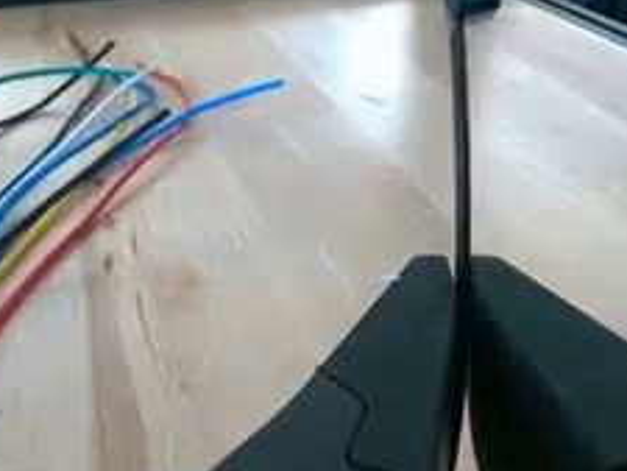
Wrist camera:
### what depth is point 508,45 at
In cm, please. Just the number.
38.7

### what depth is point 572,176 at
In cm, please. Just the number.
26.8

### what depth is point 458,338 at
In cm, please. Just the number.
8.5

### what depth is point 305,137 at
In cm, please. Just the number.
30.1

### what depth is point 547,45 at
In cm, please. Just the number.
38.5

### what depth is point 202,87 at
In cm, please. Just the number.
34.6

